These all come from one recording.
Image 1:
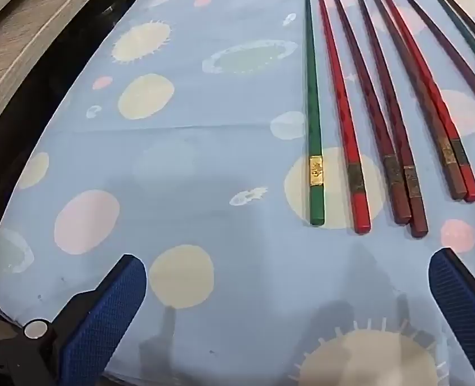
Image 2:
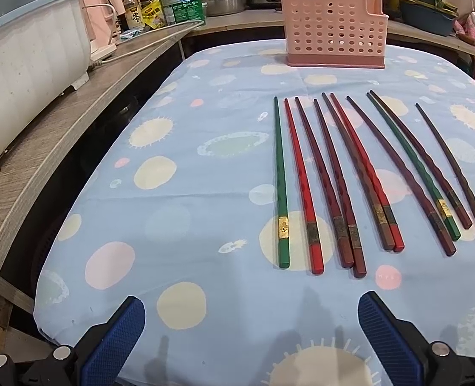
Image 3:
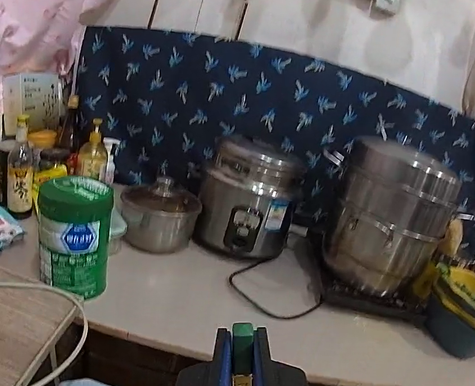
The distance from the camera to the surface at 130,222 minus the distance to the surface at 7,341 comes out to 36.9 centimetres.
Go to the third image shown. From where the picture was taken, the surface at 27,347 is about 36.3 centimetres away.
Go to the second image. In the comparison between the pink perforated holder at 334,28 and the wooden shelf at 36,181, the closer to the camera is the wooden shelf.
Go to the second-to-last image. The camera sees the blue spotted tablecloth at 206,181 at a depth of 23.9 centimetres.
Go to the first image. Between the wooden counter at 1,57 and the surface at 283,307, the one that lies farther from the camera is the wooden counter at 1,57.
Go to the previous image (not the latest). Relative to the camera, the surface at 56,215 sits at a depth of 53.1 centimetres.
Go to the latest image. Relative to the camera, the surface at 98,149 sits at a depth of 86.9 centimetres.
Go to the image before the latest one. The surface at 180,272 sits 17.8 centimetres from the camera.
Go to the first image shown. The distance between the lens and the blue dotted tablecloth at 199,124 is 22.7 centimetres.
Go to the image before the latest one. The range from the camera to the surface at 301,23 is 35.9 centimetres.
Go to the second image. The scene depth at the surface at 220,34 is 68.1 centimetres.
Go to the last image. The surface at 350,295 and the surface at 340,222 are 16.0 centimetres apart.
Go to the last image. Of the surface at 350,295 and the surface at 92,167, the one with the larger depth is the surface at 92,167.
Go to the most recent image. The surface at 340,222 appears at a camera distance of 73.7 centimetres.
